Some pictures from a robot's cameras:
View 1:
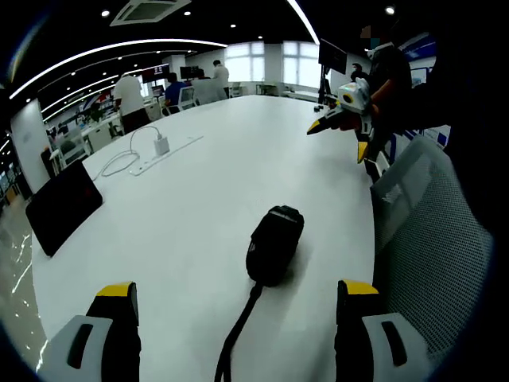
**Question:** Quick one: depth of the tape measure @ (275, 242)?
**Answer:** Roughly 15.6 centimeters

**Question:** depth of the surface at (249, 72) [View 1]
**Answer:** Roughly 448.1 centimeters

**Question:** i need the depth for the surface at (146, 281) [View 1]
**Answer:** Roughly 19.2 centimeters

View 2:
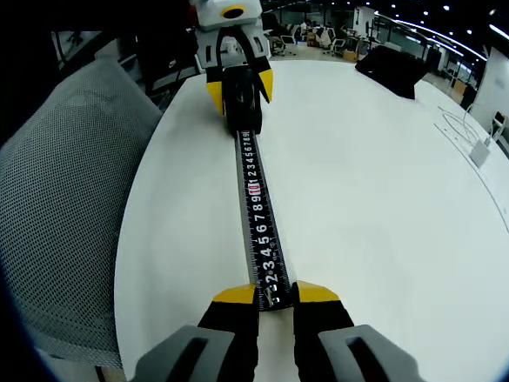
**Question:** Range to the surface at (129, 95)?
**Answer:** Roughly 25.8 centimeters

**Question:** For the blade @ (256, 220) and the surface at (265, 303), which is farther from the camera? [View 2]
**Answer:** The blade @ (256, 220)

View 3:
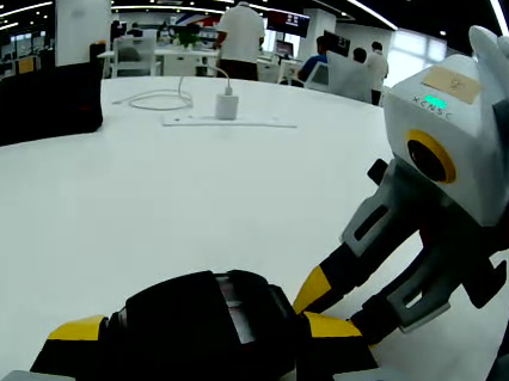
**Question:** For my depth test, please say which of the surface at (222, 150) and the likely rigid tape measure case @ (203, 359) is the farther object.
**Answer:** The surface at (222, 150)

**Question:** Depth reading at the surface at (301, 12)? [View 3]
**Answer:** Roughly 549.0 centimeters

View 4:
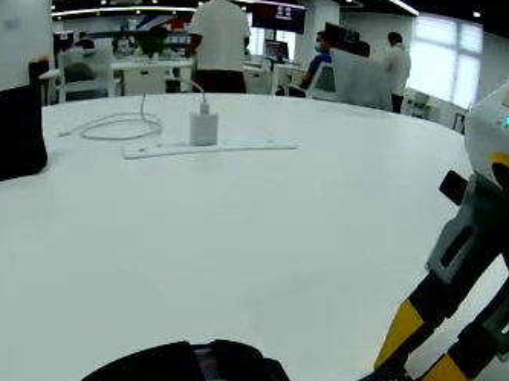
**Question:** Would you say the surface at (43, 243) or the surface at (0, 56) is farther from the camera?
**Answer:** The surface at (0, 56)

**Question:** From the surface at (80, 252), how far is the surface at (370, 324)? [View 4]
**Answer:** Roughly 23.8 centimeters

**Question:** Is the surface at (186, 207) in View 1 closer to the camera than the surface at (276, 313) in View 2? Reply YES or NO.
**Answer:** NO

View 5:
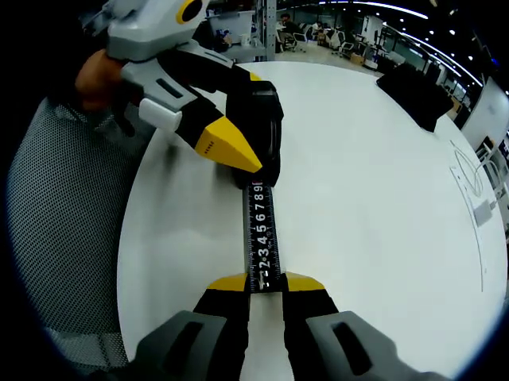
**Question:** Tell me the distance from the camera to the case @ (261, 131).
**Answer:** Roughly 11.9 centimeters

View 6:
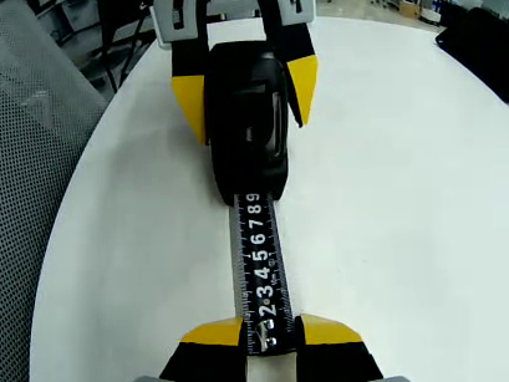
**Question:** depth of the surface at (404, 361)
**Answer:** Roughly 9.9 centimeters

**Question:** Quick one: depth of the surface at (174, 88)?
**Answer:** Roughly 14.5 centimeters

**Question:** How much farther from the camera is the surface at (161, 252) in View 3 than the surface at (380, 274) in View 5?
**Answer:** 8.3 centimeters

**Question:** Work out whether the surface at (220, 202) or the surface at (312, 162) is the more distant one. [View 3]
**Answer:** The surface at (312, 162)

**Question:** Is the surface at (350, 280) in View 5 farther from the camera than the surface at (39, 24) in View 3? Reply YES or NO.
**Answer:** NO

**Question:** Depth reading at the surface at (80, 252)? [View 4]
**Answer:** Roughly 24.0 centimeters

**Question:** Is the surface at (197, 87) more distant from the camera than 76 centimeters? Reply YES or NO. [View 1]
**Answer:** YES

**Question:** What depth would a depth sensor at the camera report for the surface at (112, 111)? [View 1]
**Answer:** Roughly 231.2 centimeters

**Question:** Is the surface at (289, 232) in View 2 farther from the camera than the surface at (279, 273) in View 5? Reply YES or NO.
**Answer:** YES

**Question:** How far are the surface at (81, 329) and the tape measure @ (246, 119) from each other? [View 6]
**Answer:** Roughly 15.7 centimeters

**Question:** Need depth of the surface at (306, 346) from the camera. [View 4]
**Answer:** Roughly 18.8 centimeters

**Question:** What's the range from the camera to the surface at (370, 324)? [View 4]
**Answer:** Roughly 21.3 centimeters

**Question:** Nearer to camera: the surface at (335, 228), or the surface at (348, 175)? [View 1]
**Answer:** The surface at (335, 228)

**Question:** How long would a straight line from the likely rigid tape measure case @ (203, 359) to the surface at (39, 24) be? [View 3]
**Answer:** Roughly 665.0 centimeters

